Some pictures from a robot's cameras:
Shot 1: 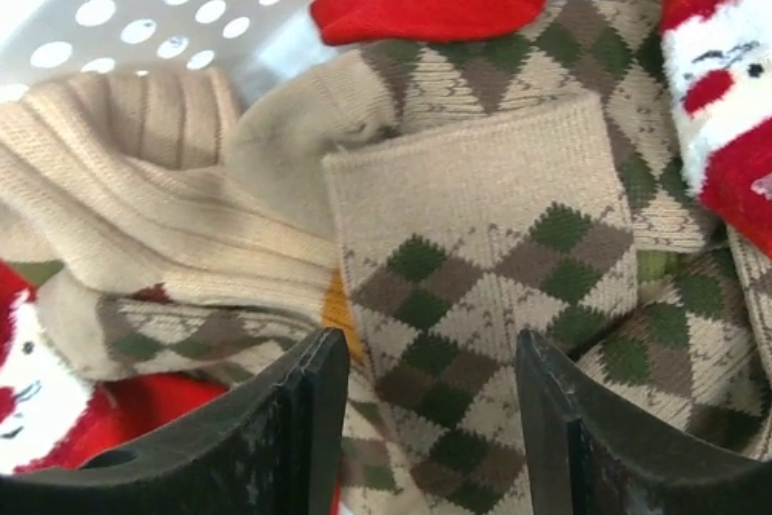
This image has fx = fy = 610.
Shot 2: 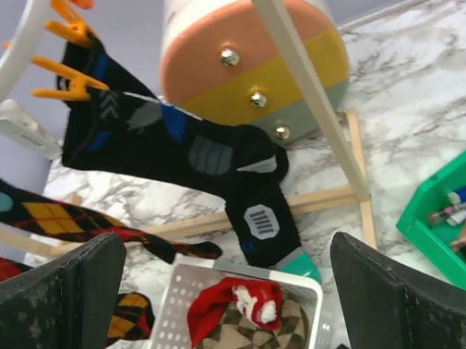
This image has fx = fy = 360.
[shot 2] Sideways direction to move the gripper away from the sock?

right

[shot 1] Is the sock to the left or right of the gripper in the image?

left

